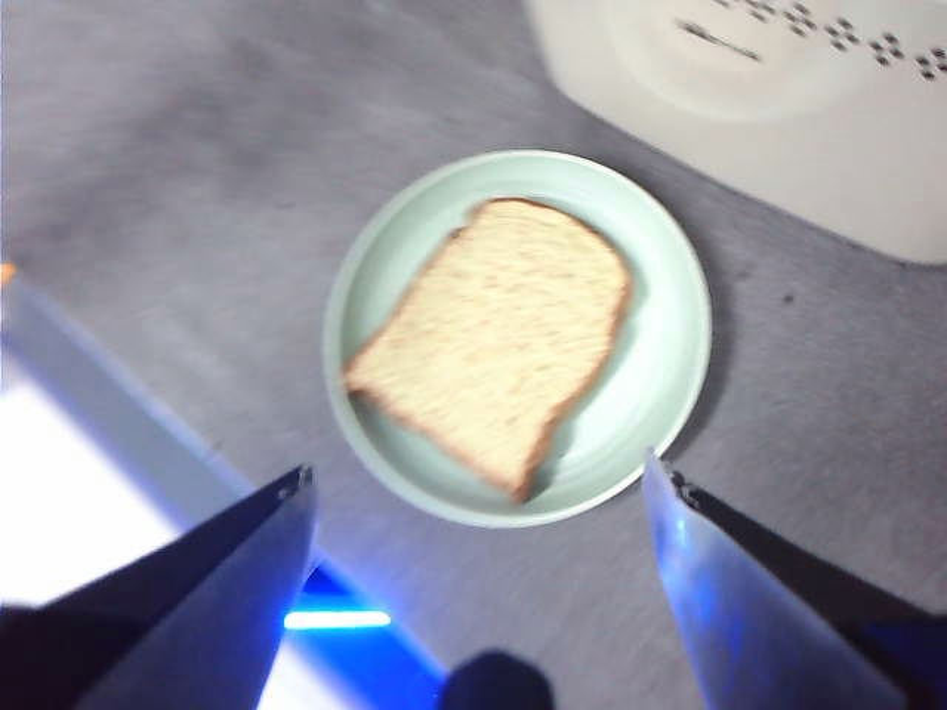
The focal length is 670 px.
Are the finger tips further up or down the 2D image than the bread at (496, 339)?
down
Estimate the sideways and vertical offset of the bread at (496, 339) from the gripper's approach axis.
0.7 cm to the right and 4.7 cm down
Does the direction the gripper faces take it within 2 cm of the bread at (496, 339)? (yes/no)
no
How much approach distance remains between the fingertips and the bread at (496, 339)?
21.3 cm
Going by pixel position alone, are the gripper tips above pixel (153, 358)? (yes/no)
no
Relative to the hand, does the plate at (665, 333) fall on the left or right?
right
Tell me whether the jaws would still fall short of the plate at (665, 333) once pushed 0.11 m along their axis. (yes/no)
yes
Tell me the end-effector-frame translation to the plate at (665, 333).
9.2 cm to the right, 4.1 cm down and 20.3 cm forward
